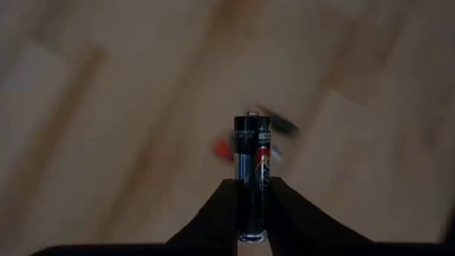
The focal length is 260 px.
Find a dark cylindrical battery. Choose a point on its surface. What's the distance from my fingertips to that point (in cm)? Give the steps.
Where the fingertips would meet: pixel (252, 193), depth ≈ 11.0 cm
Dark cylindrical battery: pixel (252, 126), depth ≈ 9.1 cm
Ahead = object depth − fingertip depth = 9.1 − 11.0 = -1.9 cm
Right of the fingertips ≈ -0.2 cm
Down from the fingertips ≈ -2.6 cm
Distance = √(ahead² + right² + down²) = √((-1.9)² + (-0.2)² + (-2.6)²) = 3.2 cm
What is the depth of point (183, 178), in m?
0.247
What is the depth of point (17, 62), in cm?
22.7
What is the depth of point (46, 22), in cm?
23.1
